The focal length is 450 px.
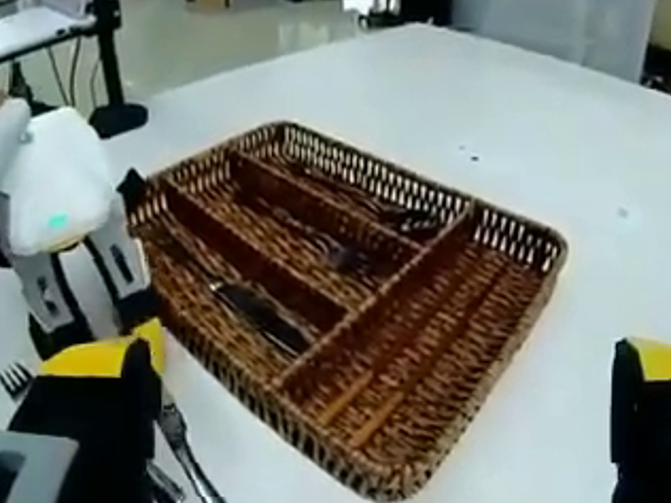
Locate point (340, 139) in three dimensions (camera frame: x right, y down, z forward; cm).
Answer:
(0.7, -14.9, 58.1)

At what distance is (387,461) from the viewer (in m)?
0.257

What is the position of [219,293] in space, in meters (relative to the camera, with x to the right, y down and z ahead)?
(-0.095, 0.037, 0.365)

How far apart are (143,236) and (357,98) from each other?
0.421 metres

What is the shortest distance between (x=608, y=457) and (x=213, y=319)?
30.6 cm

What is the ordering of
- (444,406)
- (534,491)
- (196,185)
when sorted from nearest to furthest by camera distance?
(534,491) < (444,406) < (196,185)

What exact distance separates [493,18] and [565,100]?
0.439 metres

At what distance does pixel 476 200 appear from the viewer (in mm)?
386

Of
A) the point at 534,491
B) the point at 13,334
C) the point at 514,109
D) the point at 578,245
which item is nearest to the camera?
the point at 534,491

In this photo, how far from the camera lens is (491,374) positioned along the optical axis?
249 millimetres

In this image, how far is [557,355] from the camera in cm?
31.3

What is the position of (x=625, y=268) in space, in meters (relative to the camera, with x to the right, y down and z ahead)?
(0.280, 0.030, 0.377)

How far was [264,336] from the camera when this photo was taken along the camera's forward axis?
13.21 inches

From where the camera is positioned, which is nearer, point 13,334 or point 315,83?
point 13,334

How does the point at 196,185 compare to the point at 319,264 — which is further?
the point at 196,185

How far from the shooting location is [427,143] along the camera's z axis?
569 mm

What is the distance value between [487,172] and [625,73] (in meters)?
0.654

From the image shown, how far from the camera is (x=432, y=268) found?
1.189 ft

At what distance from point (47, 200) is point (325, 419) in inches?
8.08

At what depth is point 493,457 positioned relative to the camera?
0.843ft

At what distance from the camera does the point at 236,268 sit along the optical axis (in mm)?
384

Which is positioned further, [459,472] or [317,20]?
[317,20]

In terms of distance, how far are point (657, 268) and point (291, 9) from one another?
5026mm
